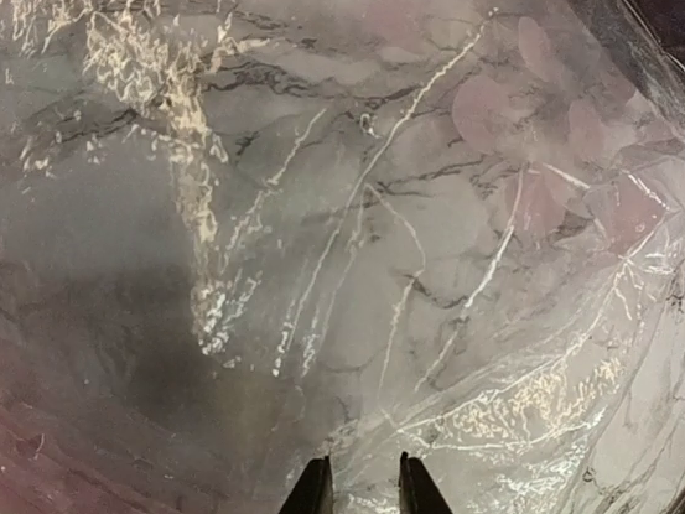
The surface at (89, 451) vs the surface at (269, 81): is the first one nearer the camera? (Y/N)
Answer:
Y.
What's the distance to the surface at (11, 276) from the camera position in cm?
Answer:
7.7
For this image, determine the depth of the surface at (499, 450). Give it in cm.
Answer:
13.8
Is the separation between the surface at (187, 471) and the camera under 20cm? (Y/N)
Answer:
Y.
How much distance separates the camera from the surface at (93, 276) in cm?
Answer:
8.6
